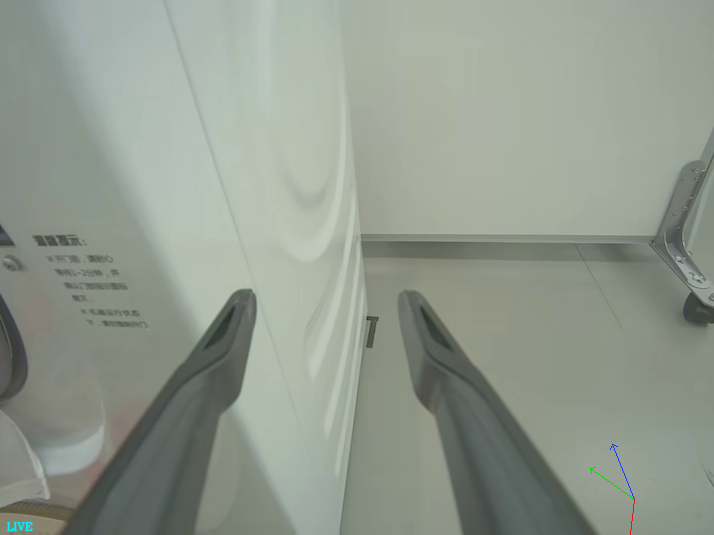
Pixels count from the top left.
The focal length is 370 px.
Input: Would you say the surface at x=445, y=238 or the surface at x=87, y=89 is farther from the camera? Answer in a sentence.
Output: Depth comparison of the surface at x=445, y=238 and the surface at x=87, y=89: the farther is the surface at x=445, y=238.
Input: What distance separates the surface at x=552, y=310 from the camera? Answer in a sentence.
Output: In this image, the depth of the surface at x=552, y=310 is roughly 750 mm.
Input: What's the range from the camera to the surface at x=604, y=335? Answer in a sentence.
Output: The surface at x=604, y=335 lies at roughly 690 mm from the camera.
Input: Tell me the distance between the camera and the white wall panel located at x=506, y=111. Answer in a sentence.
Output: The estimated depth of the white wall panel located at x=506, y=111 from the camera is 688 mm.
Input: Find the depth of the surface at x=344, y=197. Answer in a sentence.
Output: The distance from the camera to the surface at x=344, y=197 is 502 mm.
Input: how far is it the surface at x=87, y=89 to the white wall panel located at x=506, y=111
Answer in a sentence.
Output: The surface at x=87, y=89 and the white wall panel located at x=506, y=111 are 717 mm apart.
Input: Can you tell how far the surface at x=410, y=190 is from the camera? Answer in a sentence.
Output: In this image, the depth of the surface at x=410, y=190 is roughly 786 mm.
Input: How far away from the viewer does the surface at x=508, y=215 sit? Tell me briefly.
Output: The surface at x=508, y=215 sits 802 mm from the camera.
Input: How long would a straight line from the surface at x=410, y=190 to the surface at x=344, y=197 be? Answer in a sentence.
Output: The segment joining the surface at x=410, y=190 and the surface at x=344, y=197 has a length of 317 mm.
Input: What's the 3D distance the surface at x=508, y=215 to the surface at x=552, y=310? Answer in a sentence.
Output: Measured point to point, the surface at x=508, y=215 and the surface at x=552, y=310 are 211 mm apart.
